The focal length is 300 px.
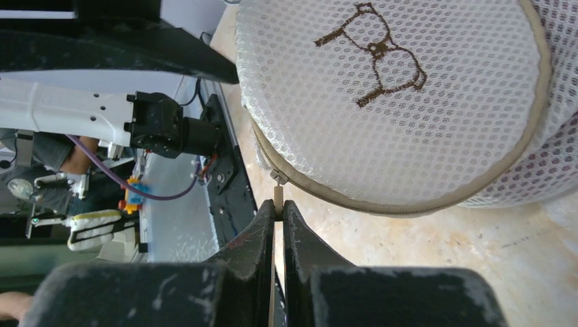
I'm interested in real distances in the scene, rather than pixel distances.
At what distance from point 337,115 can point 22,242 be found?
4447 millimetres

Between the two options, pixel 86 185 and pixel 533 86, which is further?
pixel 86 185

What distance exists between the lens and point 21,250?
10.708 feet

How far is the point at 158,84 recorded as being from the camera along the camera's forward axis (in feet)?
2.456

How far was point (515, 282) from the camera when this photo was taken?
17.7 centimetres

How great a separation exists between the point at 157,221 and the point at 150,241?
74 mm

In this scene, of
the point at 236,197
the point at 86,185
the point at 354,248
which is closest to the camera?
the point at 354,248

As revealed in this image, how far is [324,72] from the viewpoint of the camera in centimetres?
14.7

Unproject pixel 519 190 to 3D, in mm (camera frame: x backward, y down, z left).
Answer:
(-174, 15, -137)

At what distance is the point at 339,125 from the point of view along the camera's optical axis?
14.1cm

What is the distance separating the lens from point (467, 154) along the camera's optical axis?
0.134m

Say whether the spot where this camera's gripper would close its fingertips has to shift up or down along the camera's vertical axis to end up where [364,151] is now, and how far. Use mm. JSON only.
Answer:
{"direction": "up", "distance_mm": 27}

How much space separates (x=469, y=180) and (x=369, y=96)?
0.059 meters

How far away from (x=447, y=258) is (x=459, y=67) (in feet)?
0.447

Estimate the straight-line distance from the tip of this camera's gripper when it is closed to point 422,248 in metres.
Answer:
0.137

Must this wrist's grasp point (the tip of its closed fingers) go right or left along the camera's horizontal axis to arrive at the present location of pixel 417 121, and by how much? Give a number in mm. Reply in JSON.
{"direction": "right", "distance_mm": 64}

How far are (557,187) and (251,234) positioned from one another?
7.03 inches

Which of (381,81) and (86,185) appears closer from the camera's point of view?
(381,81)

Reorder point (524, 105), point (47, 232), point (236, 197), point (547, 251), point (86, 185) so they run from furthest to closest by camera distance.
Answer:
point (47, 232)
point (86, 185)
point (236, 197)
point (547, 251)
point (524, 105)

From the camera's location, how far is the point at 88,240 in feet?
8.293

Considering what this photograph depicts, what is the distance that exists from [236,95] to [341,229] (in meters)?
0.322

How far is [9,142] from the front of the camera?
2.372 ft

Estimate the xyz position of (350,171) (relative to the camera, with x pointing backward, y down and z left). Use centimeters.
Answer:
(-13.6, 0.3, -2.8)

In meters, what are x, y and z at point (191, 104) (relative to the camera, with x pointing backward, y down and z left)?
(-0.675, -0.140, 0.223)

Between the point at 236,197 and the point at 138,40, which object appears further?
the point at 236,197

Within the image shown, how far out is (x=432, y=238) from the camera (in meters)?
0.220

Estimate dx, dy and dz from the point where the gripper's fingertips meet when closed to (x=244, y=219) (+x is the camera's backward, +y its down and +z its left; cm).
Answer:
(-28.3, 5.8, 6.2)
